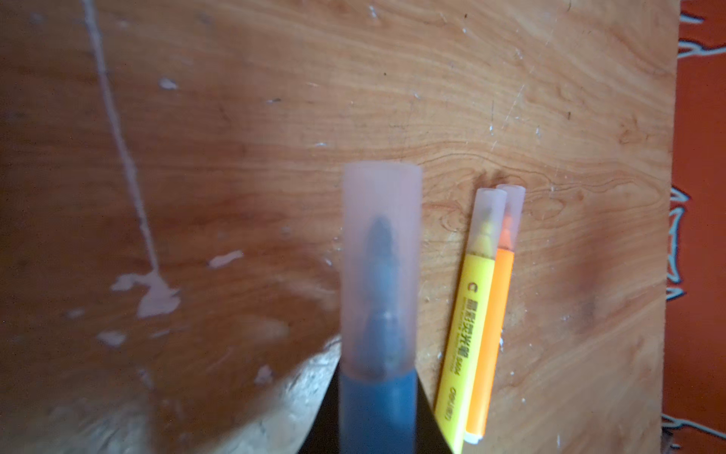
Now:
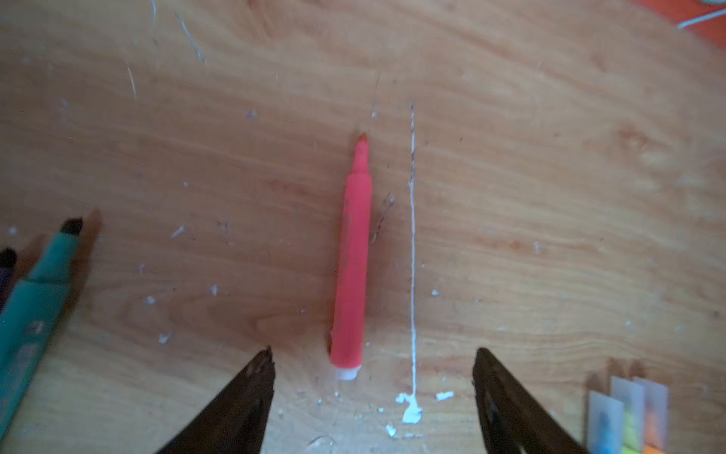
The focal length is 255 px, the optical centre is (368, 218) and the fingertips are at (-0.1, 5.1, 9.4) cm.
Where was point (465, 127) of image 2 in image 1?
out of view
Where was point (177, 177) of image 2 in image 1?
out of view
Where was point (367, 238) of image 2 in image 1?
out of view
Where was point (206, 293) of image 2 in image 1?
out of view
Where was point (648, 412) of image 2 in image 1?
[506, 218]
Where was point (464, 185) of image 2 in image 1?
out of view
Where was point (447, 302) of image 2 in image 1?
[209, 103]
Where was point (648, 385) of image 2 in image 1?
[510, 189]
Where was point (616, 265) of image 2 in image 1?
[481, 55]
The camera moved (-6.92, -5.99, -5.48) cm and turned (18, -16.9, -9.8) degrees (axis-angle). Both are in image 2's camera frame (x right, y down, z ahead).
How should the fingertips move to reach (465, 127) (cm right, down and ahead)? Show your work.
In image 1: out of view, so can't triangulate
Estimated depth ≈ 18.2 cm
Right of the camera ≈ 6.9 cm
Down from the camera ≈ -6.0 cm
Offset = (right, down, depth) − fingertips = (6.9, -6.0, 18.2) − (-0.1, 5.1, 9.4) = (7.0, -11.1, 8.8) cm
Would the fingertips close on that exact spot? no
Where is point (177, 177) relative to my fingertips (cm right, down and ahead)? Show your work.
In image 1: out of view, so can't triangulate
Estimated depth ≈ 13.3 cm
Right of the camera ≈ -10.1 cm
Down from the camera ≈ -2.0 cm
Offset = (right, down, depth) − fingertips = (-10.1, -2.0, 13.3) − (-0.1, 5.1, 9.4) = (-10.0, -7.1, 3.9) cm
Would the fingertips close on that exact spot? no
